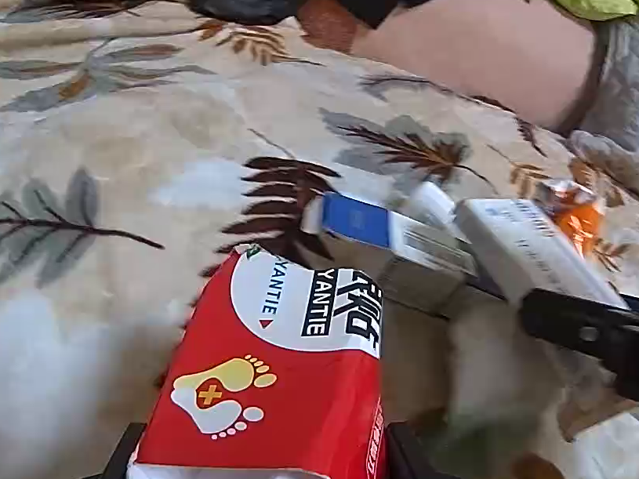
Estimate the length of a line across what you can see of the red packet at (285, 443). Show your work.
Actual span ≈ 5.4 cm
Opposite edges: (133, 454), (384, 436)
Apparent span = √((384 - 133)² + (454 - 436)²) = 252 px
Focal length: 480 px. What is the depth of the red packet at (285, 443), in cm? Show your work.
Depth = focal length · actual span / apparent span = 480 · 5.4 / 252 = 10.3 cm
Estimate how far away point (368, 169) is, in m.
0.318
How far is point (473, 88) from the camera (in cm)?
57.9
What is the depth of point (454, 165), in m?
0.370
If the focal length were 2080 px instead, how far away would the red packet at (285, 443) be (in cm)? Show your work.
Depth = focal length · actual span / apparent span = 2080 · 5.4 / 252 = 44.6 cm
